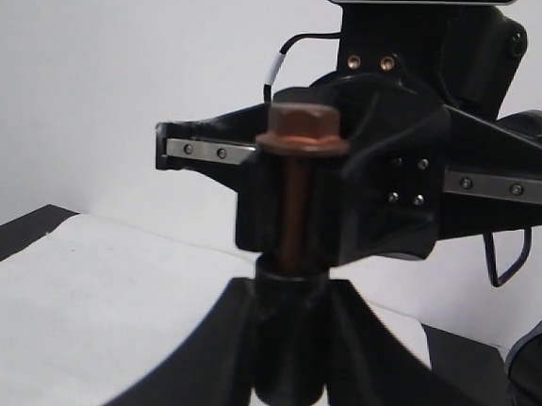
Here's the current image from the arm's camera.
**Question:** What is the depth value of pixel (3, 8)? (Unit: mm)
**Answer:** about 687 millimeters

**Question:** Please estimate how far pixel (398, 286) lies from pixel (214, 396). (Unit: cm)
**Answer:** about 70.9 centimeters

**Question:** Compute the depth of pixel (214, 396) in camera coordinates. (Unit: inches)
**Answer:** about 2.7 inches

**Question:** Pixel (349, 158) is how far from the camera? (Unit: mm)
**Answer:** about 98 millimeters

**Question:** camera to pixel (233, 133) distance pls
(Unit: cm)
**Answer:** about 18.0 centimeters

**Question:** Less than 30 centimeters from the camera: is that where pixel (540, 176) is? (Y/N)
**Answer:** Y

